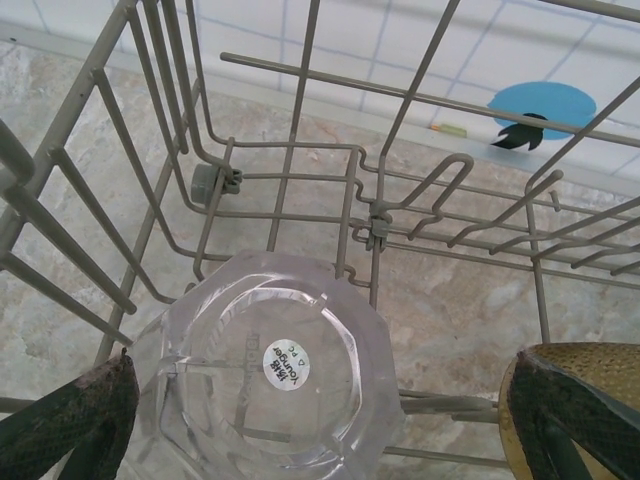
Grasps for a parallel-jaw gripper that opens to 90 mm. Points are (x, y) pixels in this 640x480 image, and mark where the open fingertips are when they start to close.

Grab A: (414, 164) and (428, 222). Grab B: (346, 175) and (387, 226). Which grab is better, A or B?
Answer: A

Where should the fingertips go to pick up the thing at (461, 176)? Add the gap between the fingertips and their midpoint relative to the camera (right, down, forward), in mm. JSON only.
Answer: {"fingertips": [[371, 196], [473, 185]], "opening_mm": 88, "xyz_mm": [83, -40, 306]}

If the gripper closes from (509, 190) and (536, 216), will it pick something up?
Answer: Yes

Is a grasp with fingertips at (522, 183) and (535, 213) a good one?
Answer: Yes

